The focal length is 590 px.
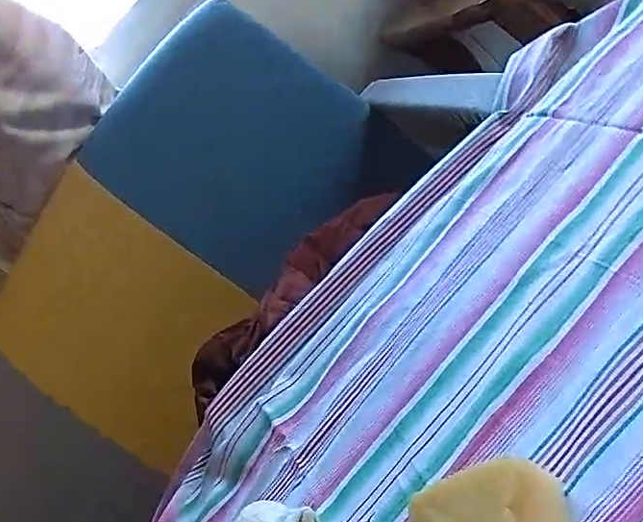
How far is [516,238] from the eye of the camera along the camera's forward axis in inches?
14.63

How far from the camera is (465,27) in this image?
86.5 centimetres

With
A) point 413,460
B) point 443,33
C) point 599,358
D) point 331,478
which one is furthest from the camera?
point 443,33

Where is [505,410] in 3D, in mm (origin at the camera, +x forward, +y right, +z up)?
(282, 93, -74)

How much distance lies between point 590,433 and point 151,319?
2.882ft

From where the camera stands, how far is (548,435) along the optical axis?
0.249 metres

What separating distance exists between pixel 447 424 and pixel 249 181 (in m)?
0.730

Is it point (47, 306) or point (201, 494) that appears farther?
point (47, 306)

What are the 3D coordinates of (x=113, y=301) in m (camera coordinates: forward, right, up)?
(1.001, -0.365, -0.054)

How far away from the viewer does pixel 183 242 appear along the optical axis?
99.0 centimetres

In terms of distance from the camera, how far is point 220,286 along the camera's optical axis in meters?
0.998

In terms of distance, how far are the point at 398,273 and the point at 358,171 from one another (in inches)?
20.97

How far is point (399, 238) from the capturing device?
20.04 inches

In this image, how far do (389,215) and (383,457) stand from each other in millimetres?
263

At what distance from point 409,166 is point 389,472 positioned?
28.39 inches

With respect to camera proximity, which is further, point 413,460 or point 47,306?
point 47,306

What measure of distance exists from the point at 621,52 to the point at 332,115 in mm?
593

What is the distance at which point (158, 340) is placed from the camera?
1008mm

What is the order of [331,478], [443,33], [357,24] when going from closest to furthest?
1. [331,478]
2. [443,33]
3. [357,24]

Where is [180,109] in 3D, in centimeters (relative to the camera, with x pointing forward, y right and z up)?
(98.0, -24.2, 27.0)

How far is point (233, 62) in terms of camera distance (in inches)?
38.31

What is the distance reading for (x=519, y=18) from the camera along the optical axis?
2.499ft

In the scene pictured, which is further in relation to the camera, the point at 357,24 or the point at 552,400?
the point at 357,24
